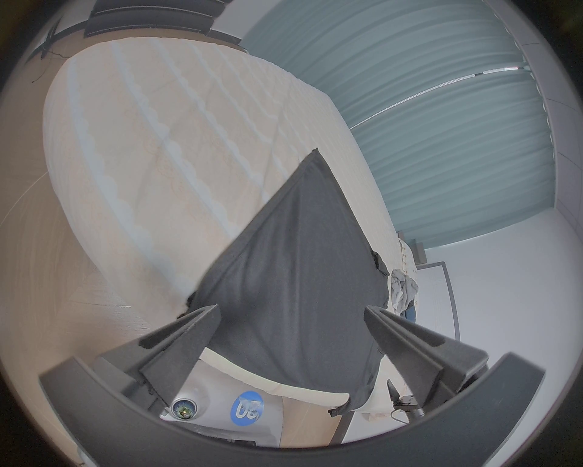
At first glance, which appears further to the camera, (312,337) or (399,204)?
(399,204)

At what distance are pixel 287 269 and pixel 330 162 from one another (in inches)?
15.17

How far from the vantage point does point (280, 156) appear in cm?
26.8

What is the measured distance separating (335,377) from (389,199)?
5.789ft

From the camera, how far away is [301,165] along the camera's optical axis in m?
0.303

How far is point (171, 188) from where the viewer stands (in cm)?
12.7

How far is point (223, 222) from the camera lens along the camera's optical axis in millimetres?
163

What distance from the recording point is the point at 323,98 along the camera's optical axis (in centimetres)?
80.2

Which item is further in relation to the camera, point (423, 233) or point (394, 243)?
point (423, 233)

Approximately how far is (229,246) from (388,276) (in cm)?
80.0

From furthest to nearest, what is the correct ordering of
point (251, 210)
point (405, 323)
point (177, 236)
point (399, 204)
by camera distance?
1. point (399, 204)
2. point (251, 210)
3. point (177, 236)
4. point (405, 323)

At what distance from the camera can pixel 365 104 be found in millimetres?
1095

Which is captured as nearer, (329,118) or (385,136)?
(329,118)

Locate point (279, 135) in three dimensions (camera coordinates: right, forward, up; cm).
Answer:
(-2.1, 28.6, 19.9)

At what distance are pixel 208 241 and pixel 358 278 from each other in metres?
0.370

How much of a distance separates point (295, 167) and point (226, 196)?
175 mm

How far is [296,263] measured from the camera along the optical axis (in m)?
0.225

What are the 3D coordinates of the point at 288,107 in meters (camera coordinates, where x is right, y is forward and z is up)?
(-0.006, 0.360, 0.347)

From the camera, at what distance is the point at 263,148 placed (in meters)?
0.239

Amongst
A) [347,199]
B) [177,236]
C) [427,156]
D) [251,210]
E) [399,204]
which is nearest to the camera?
[177,236]

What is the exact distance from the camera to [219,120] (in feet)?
0.603

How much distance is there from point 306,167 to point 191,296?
30.2 centimetres

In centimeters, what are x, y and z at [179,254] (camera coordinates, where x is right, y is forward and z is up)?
(-10.0, 12.4, -1.8)
